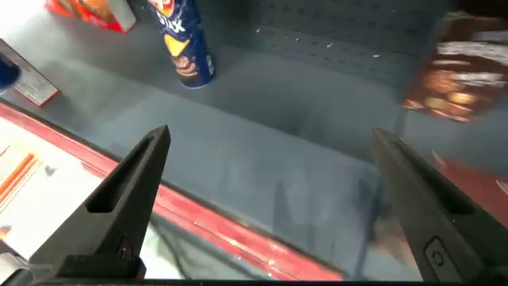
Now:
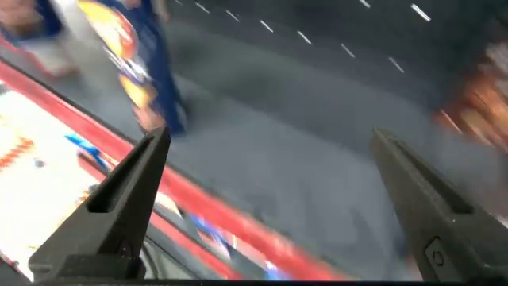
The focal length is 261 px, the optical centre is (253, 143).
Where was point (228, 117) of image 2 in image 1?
[220, 126]
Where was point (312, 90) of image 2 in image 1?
[300, 87]
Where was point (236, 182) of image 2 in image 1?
[232, 193]
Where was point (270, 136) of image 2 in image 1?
[261, 143]
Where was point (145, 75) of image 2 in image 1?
moved
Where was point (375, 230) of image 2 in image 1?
[362, 229]
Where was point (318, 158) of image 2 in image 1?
[308, 161]
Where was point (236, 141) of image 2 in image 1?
[229, 151]
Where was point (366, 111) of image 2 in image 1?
[354, 105]
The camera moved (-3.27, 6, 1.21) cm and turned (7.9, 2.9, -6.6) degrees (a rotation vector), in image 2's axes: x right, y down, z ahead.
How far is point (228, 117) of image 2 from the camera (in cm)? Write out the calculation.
Match in image 1: (220, 126)
Lens distortion: small
Without the rotation = (220, 126) rotated by (-7.9, -2.9, 6.6) degrees = (207, 158)
Disparity in y = 158 - 117 = 41 px
Pixels from centre = 158 - 143 = 15 px
Depth = (focal length * move down - pixels from centre * move ahead) / disparity = (261 * 6 - 15 * 1.21) / 41 = (1566 - 18.15) / 41 = 1547.85 / 41 = 37.8 cm
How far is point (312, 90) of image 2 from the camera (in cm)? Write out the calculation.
Match in image 1: (300, 87)
Lens distortion: small
Without the rotation = (300, 87) rotated by (-7.9, -2.9, 6.6) degrees = (290, 129)
Disparity in y = 129 - 90 = 39 px
Pixels from centre = 129 - 143 = -14 px
Depth = (focal length * move down - pixels from centre * move ahead) / disparity = (261 * 6 - (-14) * 1.21) / 39 = (1566 - (-16.94)) / 39 = 1582.94 / 39 = 40.6 cm
